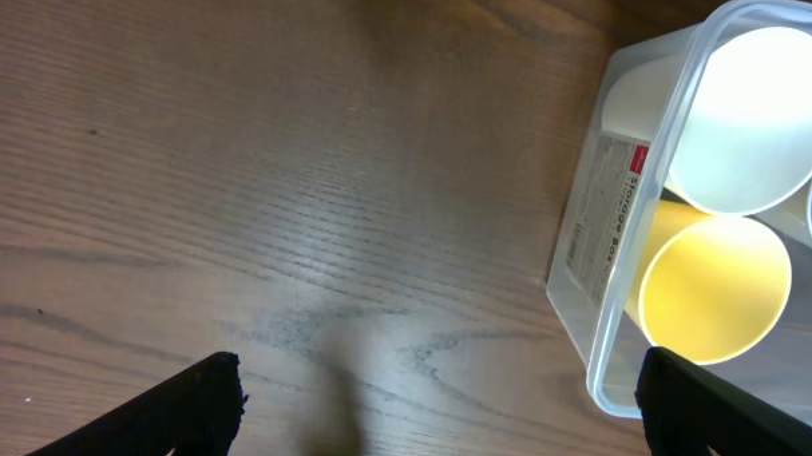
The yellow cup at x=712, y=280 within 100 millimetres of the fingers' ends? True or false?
false

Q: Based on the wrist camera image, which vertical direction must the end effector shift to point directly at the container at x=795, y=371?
down

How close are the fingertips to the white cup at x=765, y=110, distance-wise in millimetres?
189 millimetres

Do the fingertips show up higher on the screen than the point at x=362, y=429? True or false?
true

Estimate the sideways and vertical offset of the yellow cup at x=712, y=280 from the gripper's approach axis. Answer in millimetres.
152 millimetres to the right; 60 millimetres down

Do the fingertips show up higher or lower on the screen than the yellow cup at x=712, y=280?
lower

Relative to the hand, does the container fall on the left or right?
right

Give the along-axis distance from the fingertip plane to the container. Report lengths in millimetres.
179 millimetres

